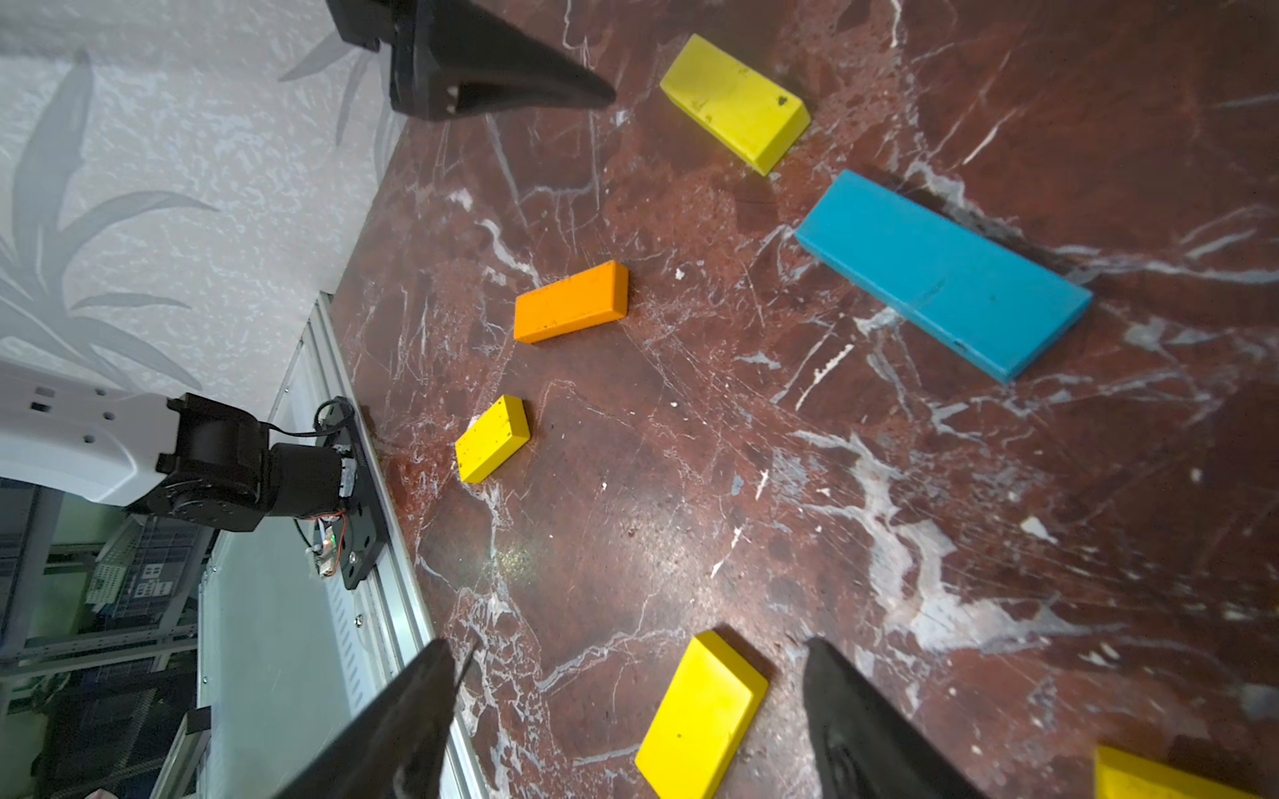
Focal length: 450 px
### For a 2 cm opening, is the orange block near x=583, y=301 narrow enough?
no

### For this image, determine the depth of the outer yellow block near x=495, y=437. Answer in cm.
29.4 cm

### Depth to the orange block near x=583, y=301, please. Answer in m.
0.263 m

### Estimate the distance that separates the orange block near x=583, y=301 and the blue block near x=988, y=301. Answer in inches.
7.3 in

